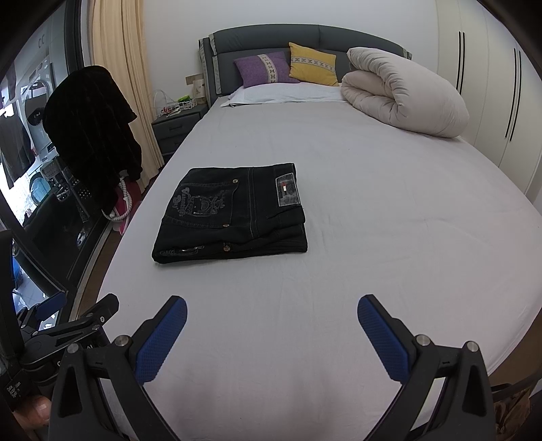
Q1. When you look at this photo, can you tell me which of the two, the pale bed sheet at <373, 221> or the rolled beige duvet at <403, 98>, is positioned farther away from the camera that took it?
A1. The rolled beige duvet.

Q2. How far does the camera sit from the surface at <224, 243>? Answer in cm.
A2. 32.0 cm.

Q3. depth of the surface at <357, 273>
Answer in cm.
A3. 30.8 cm.

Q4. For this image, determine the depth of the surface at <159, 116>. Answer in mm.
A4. 1627 mm.

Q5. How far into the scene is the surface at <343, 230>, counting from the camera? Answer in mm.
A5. 375 mm.

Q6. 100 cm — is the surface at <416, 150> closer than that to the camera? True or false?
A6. True.

